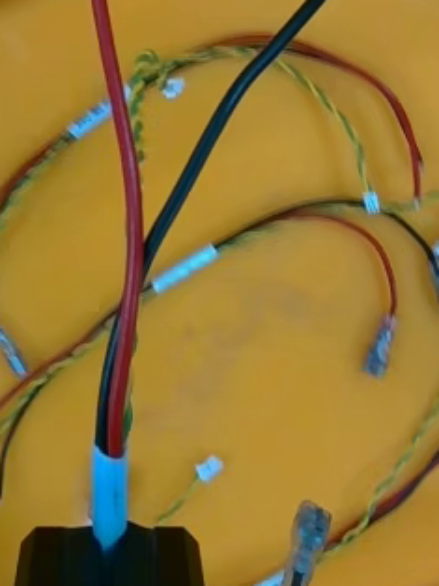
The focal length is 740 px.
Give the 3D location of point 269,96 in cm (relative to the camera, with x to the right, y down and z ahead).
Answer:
(1.6, -6.2, 23.0)

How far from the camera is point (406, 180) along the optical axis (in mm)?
244

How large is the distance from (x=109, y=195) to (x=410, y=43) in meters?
0.105

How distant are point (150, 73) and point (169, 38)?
1.2 cm

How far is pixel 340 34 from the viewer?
226 millimetres

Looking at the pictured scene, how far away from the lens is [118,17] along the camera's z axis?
0.706ft

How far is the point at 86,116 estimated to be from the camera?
0.733 ft

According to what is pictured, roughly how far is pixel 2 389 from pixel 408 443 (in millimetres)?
144

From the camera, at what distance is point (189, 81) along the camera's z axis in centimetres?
22.5

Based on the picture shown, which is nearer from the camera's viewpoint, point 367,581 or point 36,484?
point 36,484

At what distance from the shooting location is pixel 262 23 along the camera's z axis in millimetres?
221

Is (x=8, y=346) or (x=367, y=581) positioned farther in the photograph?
(x=367, y=581)

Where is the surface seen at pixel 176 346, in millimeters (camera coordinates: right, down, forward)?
(-15, 18, 257)

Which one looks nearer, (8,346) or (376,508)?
(8,346)

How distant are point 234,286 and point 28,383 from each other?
78 millimetres

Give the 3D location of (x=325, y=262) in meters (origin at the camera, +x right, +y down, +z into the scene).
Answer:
(0.035, -0.011, 0.252)

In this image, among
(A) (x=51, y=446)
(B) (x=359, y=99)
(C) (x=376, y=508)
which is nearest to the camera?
(B) (x=359, y=99)

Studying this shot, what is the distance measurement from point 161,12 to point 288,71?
0.044 metres

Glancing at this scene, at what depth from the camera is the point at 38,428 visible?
0.263 m

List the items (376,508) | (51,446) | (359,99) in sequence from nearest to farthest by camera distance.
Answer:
(359,99), (51,446), (376,508)

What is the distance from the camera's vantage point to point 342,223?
24.7 centimetres

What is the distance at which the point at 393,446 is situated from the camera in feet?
0.920

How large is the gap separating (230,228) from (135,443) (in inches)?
3.35
